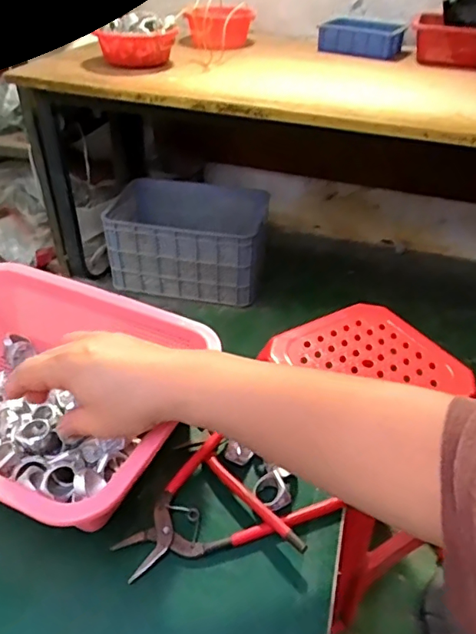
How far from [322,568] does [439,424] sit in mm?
142

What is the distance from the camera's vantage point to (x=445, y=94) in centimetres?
136.8

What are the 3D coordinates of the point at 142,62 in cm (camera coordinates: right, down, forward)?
(-24.2, -64.4, 128.8)

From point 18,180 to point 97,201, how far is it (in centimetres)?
28.2

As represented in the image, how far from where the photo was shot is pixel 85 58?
137.1cm

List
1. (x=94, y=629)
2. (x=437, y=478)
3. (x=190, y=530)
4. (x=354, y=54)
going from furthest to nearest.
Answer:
(x=354, y=54)
(x=190, y=530)
(x=94, y=629)
(x=437, y=478)

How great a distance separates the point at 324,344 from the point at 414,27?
0.99 metres

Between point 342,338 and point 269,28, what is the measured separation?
44.50 inches

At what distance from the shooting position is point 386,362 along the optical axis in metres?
0.87

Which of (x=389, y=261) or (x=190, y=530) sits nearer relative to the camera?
(x=190, y=530)

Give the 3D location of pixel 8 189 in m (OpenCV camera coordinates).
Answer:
(-0.816, -0.453, 1.812)

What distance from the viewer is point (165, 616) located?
1.048 feet

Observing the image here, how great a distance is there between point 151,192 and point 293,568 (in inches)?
61.83

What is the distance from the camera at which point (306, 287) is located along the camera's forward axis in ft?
5.95

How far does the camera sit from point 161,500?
14.64 inches

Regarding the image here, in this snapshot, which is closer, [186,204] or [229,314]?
[229,314]

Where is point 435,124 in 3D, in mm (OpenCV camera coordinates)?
(377, -367, 971)

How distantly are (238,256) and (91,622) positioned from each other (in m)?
1.35

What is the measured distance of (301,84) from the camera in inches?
62.74

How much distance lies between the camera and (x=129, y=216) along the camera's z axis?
176.5 centimetres

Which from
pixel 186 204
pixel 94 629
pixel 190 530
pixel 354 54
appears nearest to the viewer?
pixel 94 629

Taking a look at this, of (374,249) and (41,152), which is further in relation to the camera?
(374,249)

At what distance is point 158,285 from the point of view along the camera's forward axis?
5.637 feet
